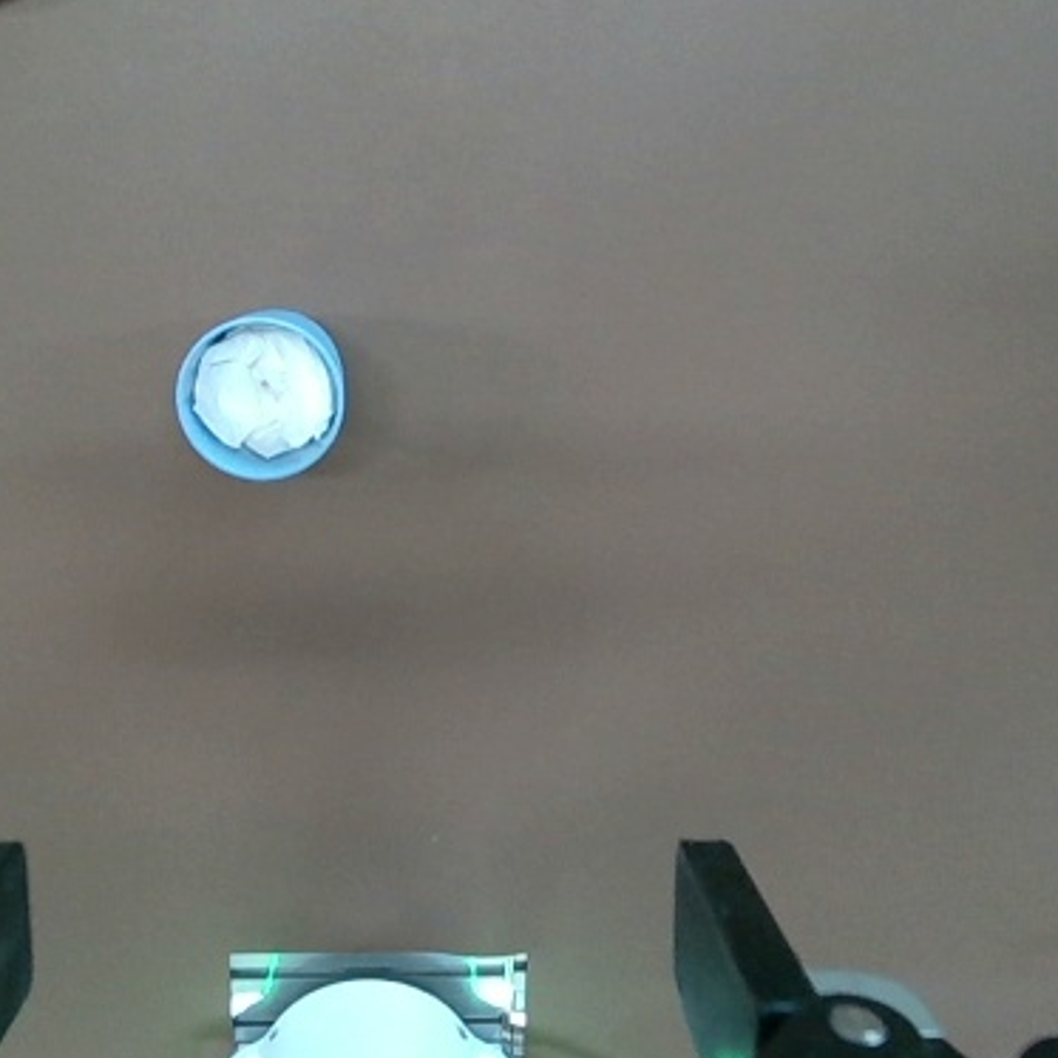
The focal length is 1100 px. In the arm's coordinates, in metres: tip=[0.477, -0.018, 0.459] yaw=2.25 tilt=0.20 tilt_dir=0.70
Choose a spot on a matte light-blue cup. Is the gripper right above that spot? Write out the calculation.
Matte light-blue cup: pixel (236, 463)
Going straight down, the gripper lands at: (401, 326)
Gap right in the image: about -0.080 m
Gap up in the image: about -0.050 m
Image right, in the arm's axes = (cos(yaw), sin(yaw)) = (cos(2.25), sin(2.25)) = (-0.628, 0.778)
Image up, in the arm's axes = (-sin(yaw), cos(yaw)) = (-0.778, -0.628)
Move = gap right * image right + gap up * image up = -0.080 * (-0.628, 0.778) + (-0.050) * (-0.778, -0.628) = (0.089, -0.031) m
Goal = tip + move = (0.477, -0.018) + (0.089, -0.031) = (0.566, -0.049) m
Length of the move = sqrt(0.089^2 + (-0.031)^2) = 0.094 m
Lined up (within 0.02 m)? 0.094 >= 0.02, so no
